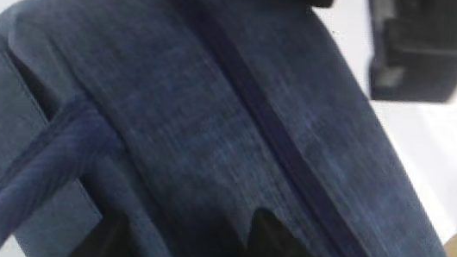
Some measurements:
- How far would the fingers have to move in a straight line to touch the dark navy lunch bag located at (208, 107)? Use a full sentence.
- From the fingertips, the distance to the dark navy lunch bag located at (208, 107) comes to 42 mm.
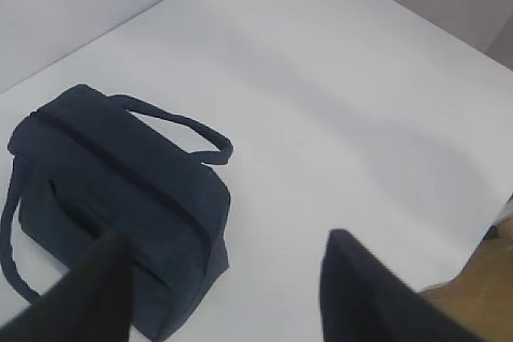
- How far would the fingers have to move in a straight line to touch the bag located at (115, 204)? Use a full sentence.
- From the fingertips, the distance to the bag located at (115, 204) comes to 350 mm.
